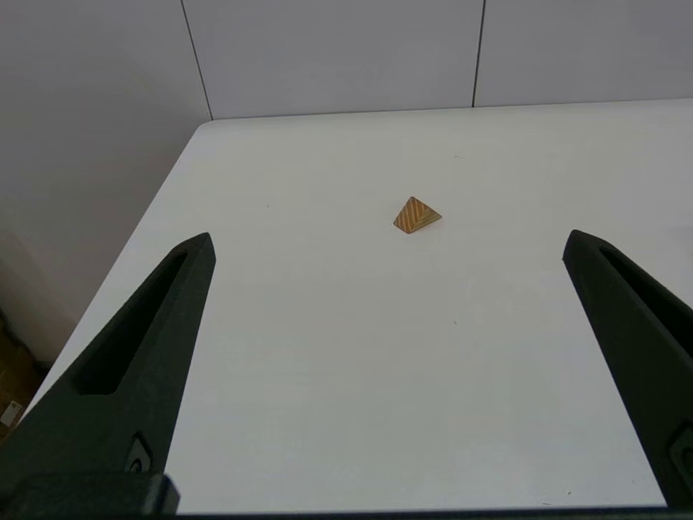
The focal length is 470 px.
Operator: Give me the depth of the spot at pixel column 219, row 410. Report lengths in centimetres. Answer in a sentence.
Robot: The estimated depth of the spot at pixel column 219, row 410 from the camera is 32.6 centimeters.
Operator: The spot at pixel column 573, row 63 is less than 30 centimeters from camera, true? Return a boolean.
Robot: False
Operator: i need the depth for the spot at pixel column 305, row 156
Report lengths in centimetres. Answer in a sentence.
Robot: The depth of the spot at pixel column 305, row 156 is 60.9 centimeters.
Operator: Distance of the spot at pixel column 19, row 375 from the lens in centimetres? Answer in a sentence.
Robot: From where the picture was taken, the spot at pixel column 19, row 375 is about 115.3 centimeters away.
Operator: Next: depth of the spot at pixel column 665, row 141 minus depth of the spot at pixel column 229, row 252. Report lengths in centimetres. Answer in a sentence.
Robot: Subtracting the depth of the spot at pixel column 229, row 252 from that of the spot at pixel column 665, row 141 gives 12.4 centimeters.
